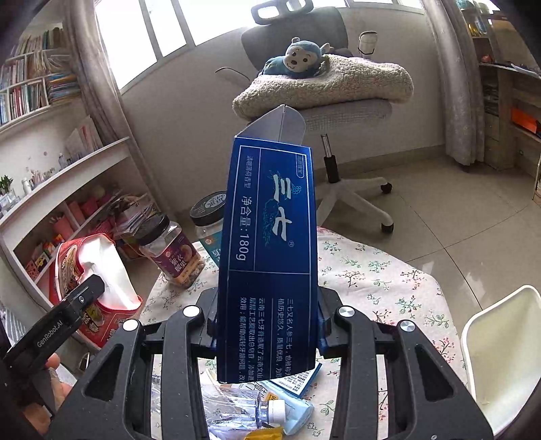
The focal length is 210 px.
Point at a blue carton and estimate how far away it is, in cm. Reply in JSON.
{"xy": [267, 284], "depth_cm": 8.7}
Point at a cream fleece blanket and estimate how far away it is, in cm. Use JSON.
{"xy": [344, 80], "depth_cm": 42.1}
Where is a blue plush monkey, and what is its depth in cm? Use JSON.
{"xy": [301, 61], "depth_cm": 47.0}
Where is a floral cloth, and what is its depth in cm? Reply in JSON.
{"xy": [389, 290], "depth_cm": 28.4}
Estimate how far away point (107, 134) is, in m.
0.96
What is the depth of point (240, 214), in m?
0.09
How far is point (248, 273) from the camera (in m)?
0.09
